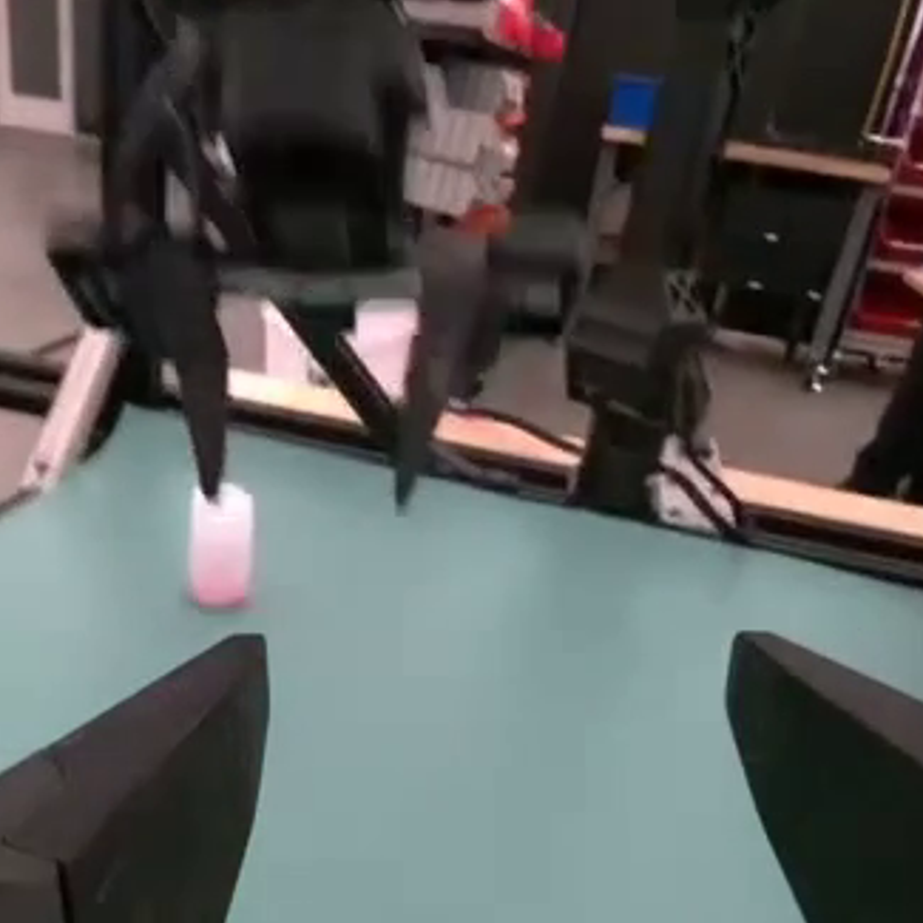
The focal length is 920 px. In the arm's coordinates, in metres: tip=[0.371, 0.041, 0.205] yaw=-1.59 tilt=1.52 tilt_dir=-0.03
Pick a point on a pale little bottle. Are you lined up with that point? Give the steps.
Pale little bottle: at (220, 546)
Where the gripper would land if lowered vertically: below the picture
Gap right in the picture ~ -0.091 m
Gap up in the picture ~ 0.342 m
Picture right, in the arm's axes = (cos(yaw), sin(yaw)) = (cos(-1.59), sin(-1.59)) = (-0.019, -1.000)
Picture up, in the arm's axes = (-sin(yaw), cos(yaw)) = (1.000, -0.019)
Move = gap right * picture right + gap up * picture up = -0.091 * (-0.019, -1.000) + 0.342 * (1.000, -0.019) = (0.344, 0.085) m
New position = tip + move = (0.371, 0.041) + (0.344, 0.085) = (0.715, 0.126) m
Length of the move = sqrt(0.344**2 + 0.085**2) = 0.354 m
Lined up (within 0.02 m)? 0.354 >= 0.02, so no
